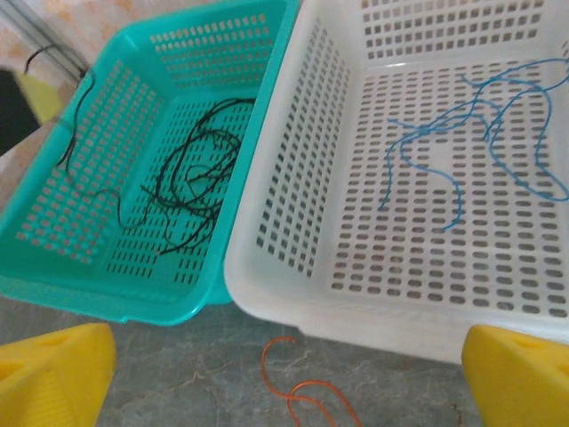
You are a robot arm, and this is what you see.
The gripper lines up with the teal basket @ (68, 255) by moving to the left.
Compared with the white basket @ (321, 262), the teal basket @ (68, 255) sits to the left in the photo.
